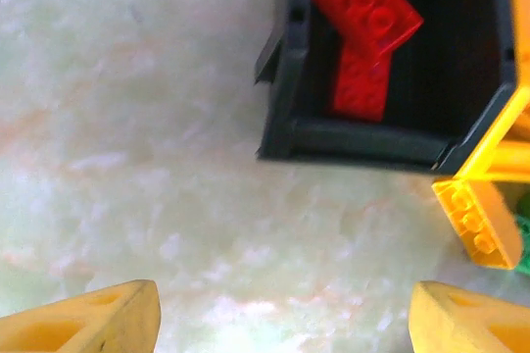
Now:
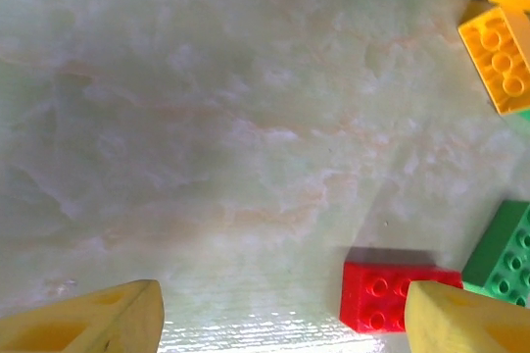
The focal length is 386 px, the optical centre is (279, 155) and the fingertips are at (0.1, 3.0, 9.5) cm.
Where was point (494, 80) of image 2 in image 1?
[466, 234]
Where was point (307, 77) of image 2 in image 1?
[284, 251]
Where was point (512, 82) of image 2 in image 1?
[481, 242]
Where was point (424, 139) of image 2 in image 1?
[398, 296]
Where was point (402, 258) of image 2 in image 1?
out of view
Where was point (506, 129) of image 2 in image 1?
[482, 276]
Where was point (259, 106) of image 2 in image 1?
[239, 283]
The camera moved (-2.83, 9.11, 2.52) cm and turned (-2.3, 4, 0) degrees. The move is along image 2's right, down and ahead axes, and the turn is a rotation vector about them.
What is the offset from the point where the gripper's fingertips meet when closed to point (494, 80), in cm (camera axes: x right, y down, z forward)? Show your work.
In image 1: (466, 234)
Lens distortion: small
Without the rotation = (466, 234) rotated by (2.3, -4, 0) degrees = (433, 216)
Shift in y = 216 − 80 = 136 px
Pixels from centre = 216 − 155 = 61 px
Depth = (focal length × move down − pixels from centre × move ahead) ÷ shift = (386 × 9.11 − 61 × 2.52) ÷ 136 = (3516.46 − 153.72) ÷ 136 = 3362.74 ÷ 136 = 24.7 cm
Right of the camera ≈ 13.9 cm
Down from the camera ≈ -4.8 cm
From the fingertips = (right, down, depth) − fingertips = (13.9, -4.8, 24.7) − (0.1, 3.0, 9.5) = (13.8, -7.8, 15.2) cm
If I closed now, would that point be between the fingertips? no
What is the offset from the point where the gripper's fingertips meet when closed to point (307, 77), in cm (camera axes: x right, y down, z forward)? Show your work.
In image 1: (284, 251)
Lens distortion: small
Without the rotation = (284, 251) rotated by (2.3, -4, 0) degrees = (257, 235)
Shift in y = 235 − 77 = 158 px
Pixels from centre = 235 − 155 = 80 px
Depth = (focal length × move down − pixels from centre × move ahead) ÷ shift = (386 × 9.11 − 80 × 2.52) ÷ 158 = (3516.46 − 201.6) ÷ 158 = 3314.86 ÷ 158 = 21.0 cm
Right of the camera = (x − centre x) × depth ÷ focal length = (307 − 279) × 21.0 ÷ 386 = 1.5 cm
Down from the camera = (y − centre y) × depth ÷ focal length = (77 − 155) × 21.0 ÷ 386 = -4.2 cm
From the fingertips = (right, down, depth) − fingertips = (1.5, -4.2, 21.0) − (0.1, 3.0, 9.5) = (1.4, -7.2, 11.5) cm
If I closed now, would that point be between the fingertips? no
